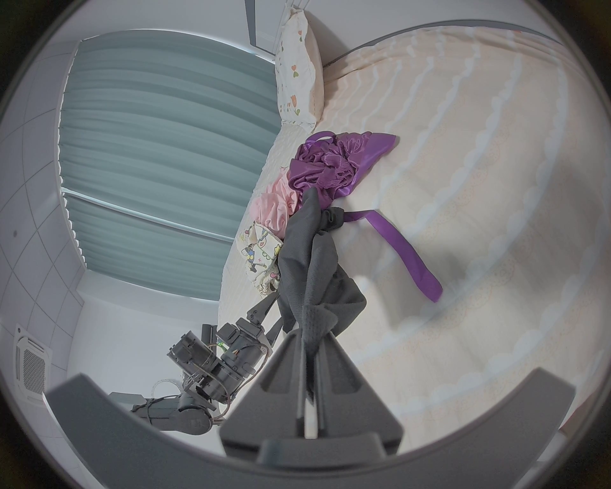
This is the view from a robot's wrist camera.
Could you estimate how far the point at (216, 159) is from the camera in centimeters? Roughly 128.3 cm from the viewpoint.
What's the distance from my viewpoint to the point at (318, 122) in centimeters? Estimated at 46.9 cm.
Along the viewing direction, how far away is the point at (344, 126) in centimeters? It's 33.6 cm away.
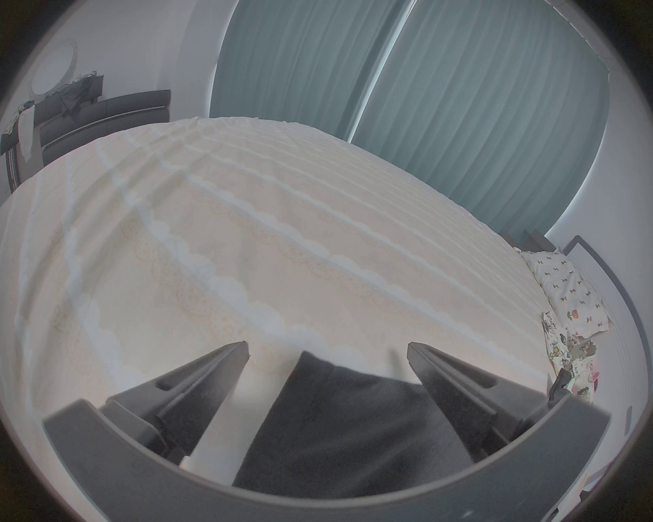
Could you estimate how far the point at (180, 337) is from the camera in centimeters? Roughly 7.0 cm from the viewpoint.
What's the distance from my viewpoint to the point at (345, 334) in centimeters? Estimated at 10.6 cm.
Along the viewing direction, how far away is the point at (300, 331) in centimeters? It's 9.8 cm away.
